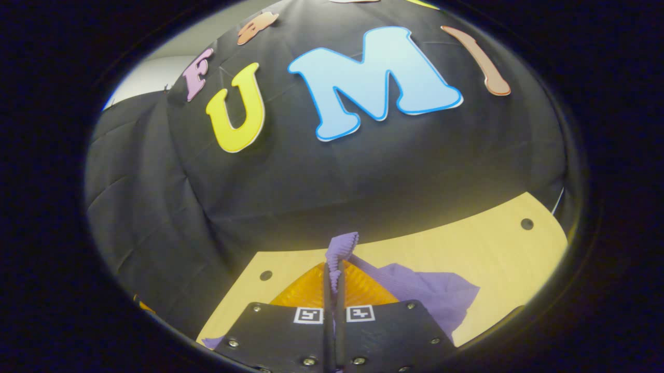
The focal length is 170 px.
### How far away does the spot at (407, 182) sit from the point where this was shot?
Options: 35.5 cm | 209.1 cm | 64.1 cm | 115.8 cm
35.5 cm

### What's the distance from my viewpoint to the spot at (265, 129)?
Options: 154.8 cm | 303.4 cm | 78.9 cm | 40.3 cm
40.3 cm

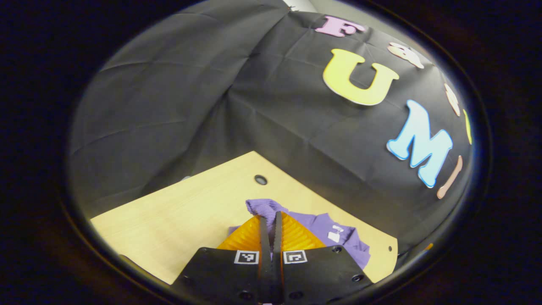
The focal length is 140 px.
### How far away does the spot at (203, 94) sit from the point where this was shot?
Options: 67.5 cm | 136.1 cm
67.5 cm

### What's the distance from my viewpoint to the spot at (370, 203)?
Options: 24.6 cm | 34.8 cm | 49.3 cm
49.3 cm

